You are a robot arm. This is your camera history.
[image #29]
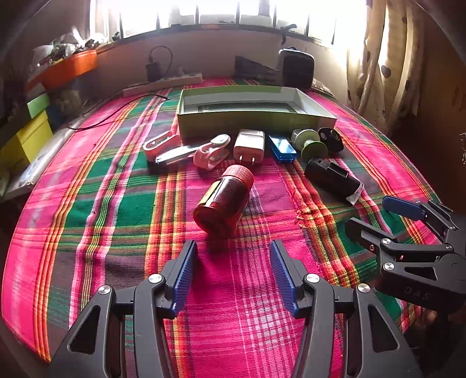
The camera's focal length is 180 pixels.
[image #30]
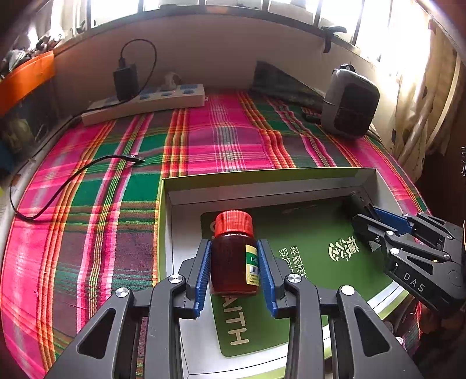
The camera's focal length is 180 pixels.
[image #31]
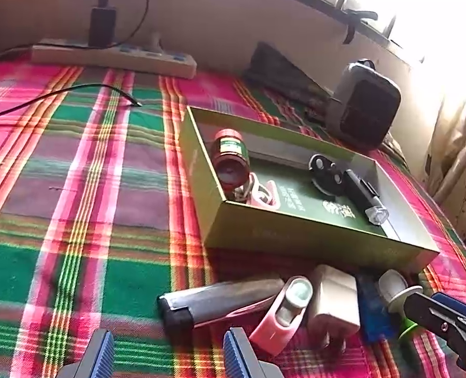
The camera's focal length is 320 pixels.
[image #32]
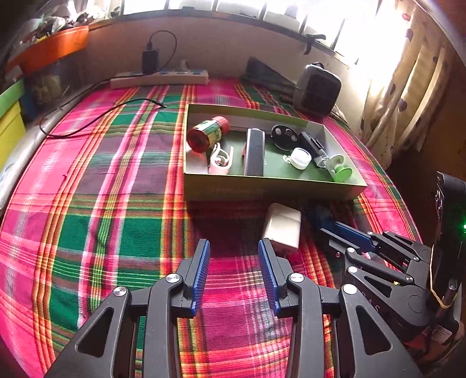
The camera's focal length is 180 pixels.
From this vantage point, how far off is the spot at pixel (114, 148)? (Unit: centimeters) Roughly 19.4 cm from the viewpoint.
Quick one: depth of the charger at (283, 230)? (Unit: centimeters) Around 15.0 cm.
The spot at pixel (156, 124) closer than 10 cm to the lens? nope
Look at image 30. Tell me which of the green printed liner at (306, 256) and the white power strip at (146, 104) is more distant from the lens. the white power strip
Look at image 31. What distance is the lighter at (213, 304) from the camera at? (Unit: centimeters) 15.7 cm.
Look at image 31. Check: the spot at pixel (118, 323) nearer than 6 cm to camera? nope
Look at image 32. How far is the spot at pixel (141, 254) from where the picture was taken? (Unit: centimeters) 12.9 cm.
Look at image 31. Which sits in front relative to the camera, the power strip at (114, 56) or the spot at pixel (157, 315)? The spot at pixel (157, 315) sits closer.
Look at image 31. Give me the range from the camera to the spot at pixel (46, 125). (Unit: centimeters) Estimated at 25.6 cm.
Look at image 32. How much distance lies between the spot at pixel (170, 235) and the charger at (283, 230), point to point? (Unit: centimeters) They're about 9.7 cm apart.
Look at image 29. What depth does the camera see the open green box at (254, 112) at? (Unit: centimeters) Depth: 21.3 cm.
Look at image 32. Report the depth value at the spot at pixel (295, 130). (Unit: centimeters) 28.3 cm from the camera.
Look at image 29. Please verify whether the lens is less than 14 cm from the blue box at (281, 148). nope
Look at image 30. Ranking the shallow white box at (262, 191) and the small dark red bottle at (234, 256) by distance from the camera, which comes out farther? The shallow white box, it's more distant.
